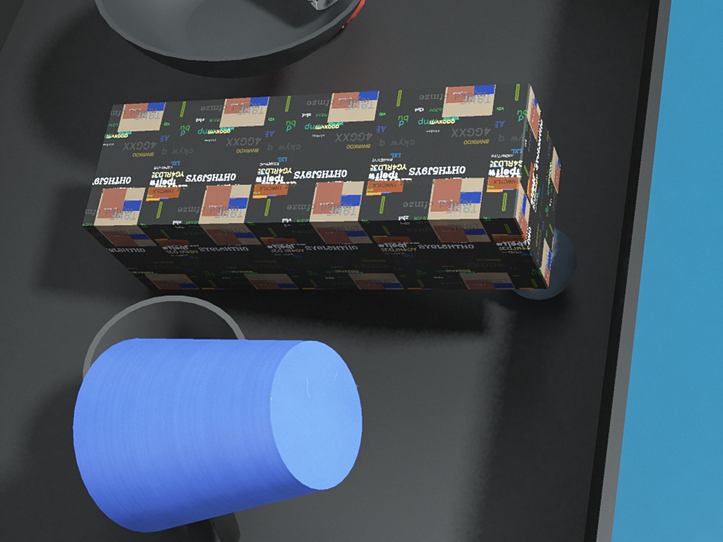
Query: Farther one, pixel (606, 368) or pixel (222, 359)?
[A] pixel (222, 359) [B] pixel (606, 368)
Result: [B]
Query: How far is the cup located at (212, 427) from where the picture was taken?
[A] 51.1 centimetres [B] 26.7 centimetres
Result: [A]
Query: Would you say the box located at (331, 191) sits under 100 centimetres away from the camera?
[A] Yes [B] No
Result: [A]
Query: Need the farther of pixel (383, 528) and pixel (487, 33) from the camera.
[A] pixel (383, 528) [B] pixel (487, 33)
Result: [B]
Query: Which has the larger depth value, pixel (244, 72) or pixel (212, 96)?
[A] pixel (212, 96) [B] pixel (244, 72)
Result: [A]
